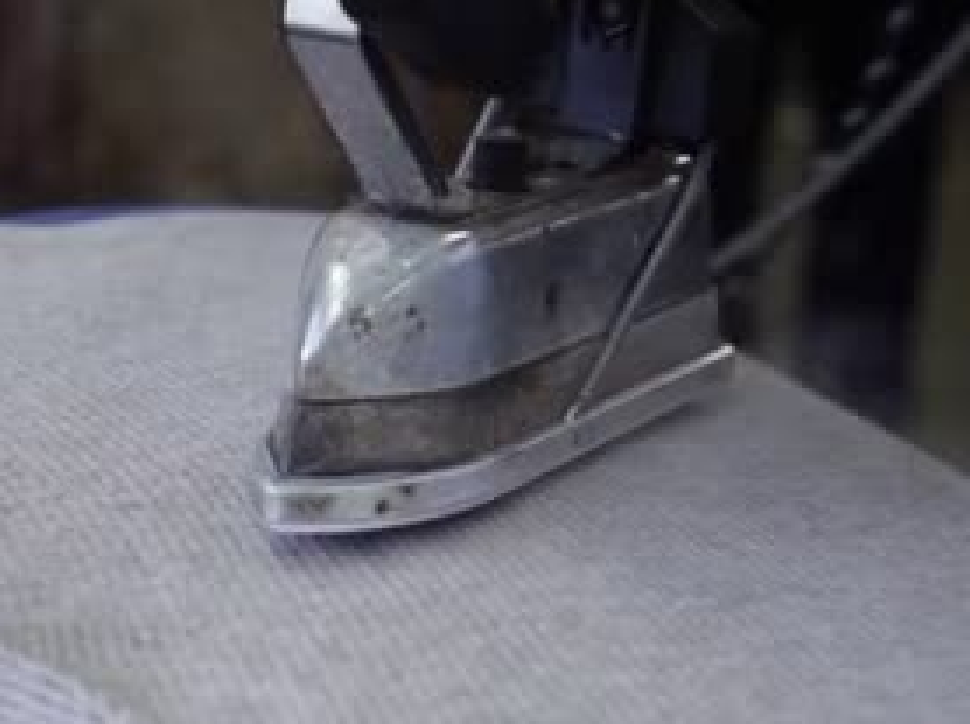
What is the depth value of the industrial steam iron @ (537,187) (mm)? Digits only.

1143

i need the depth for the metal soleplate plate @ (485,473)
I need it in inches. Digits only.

43.2

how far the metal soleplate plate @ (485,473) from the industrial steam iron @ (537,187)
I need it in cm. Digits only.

9.8

